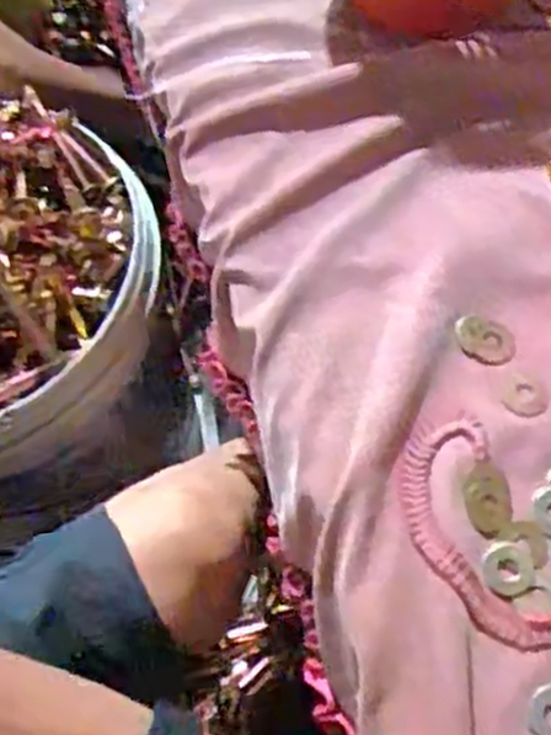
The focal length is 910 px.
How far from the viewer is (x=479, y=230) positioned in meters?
0.543

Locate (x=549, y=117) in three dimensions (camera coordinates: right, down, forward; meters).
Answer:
(0.179, -0.163, 0.570)

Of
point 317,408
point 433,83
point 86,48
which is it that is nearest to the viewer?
point 317,408

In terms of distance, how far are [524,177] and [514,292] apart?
86 mm

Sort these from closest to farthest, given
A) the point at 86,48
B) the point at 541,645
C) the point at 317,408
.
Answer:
1. the point at 541,645
2. the point at 317,408
3. the point at 86,48

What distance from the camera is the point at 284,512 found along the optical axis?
0.521 m

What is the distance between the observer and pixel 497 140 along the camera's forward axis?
0.572m

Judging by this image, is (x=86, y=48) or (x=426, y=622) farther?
(x=86, y=48)

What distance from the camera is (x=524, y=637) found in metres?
0.448

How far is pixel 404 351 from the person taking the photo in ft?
1.666

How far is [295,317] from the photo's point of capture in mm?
532

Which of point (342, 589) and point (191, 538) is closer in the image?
point (342, 589)

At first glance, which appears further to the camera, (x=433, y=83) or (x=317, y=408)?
(x=433, y=83)

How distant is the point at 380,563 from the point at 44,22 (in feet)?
2.508

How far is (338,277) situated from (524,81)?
187 mm

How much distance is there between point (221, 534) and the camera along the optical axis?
54.0 centimetres

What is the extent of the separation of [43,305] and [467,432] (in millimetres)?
324

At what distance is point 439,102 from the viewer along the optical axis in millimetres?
573

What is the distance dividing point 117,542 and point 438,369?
0.658ft

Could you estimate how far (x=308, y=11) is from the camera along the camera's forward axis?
63.0 cm

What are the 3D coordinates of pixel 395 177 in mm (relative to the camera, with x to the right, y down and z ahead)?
(76, -120, 568)

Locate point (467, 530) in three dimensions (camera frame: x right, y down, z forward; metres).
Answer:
(0.098, 0.082, 0.470)

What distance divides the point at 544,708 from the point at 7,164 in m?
0.520
